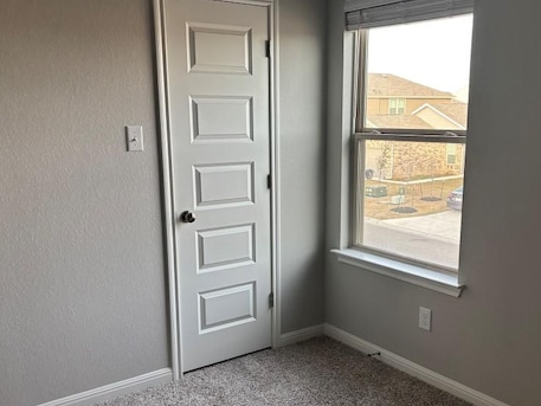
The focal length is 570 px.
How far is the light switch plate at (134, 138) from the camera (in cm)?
269.3
